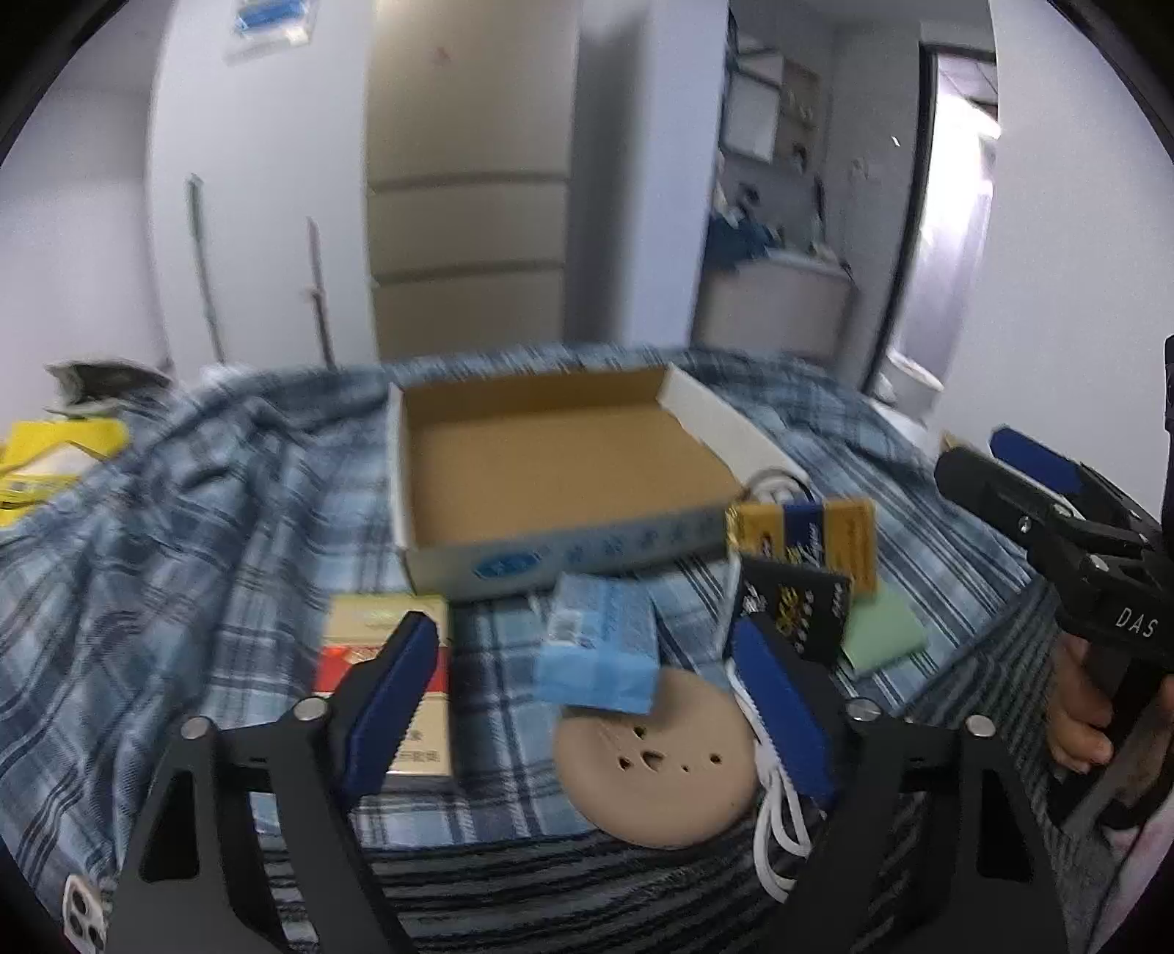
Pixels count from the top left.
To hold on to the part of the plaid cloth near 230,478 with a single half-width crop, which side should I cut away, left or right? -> right
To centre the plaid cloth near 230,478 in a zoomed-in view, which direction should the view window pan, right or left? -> left
